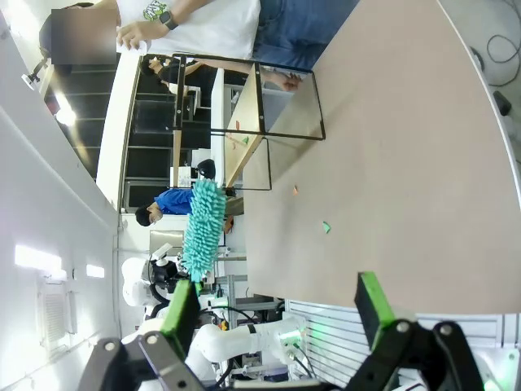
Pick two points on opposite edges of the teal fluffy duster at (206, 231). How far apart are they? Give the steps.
Physical span ≈ 9.6 cm
Edge pixels: (187, 228), (221, 234)
Apparent span = √((221 − 187)² + (234 − 228)²) = 35 px
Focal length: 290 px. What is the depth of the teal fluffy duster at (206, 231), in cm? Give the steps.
Distance from the camera = focal length × physical span ÷ apparent span = 290 × 9.6 ÷ 35 = 79.5 cm
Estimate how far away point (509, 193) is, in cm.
24.4
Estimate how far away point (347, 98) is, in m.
0.57
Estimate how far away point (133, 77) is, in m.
4.86
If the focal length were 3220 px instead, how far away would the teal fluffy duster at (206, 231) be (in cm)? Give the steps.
Distance from the camera = focal length × physical span ÷ apparent span = 3220 × 9.6 ÷ 35 = 883.2 cm
